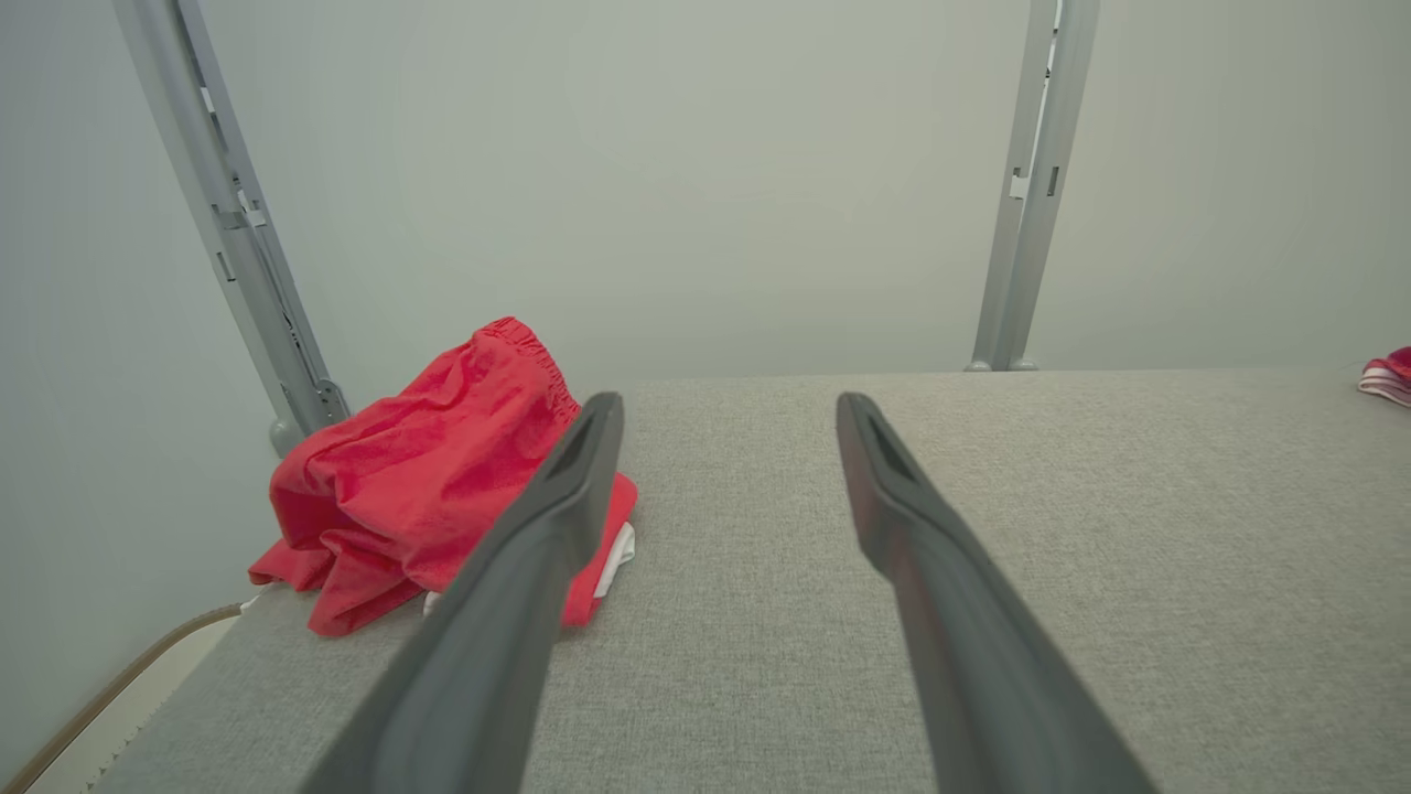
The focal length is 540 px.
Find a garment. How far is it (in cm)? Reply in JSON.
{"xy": [394, 486], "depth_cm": 23.5}
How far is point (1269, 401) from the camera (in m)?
0.385
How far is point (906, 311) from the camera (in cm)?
72.8
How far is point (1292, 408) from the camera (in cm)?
37.0
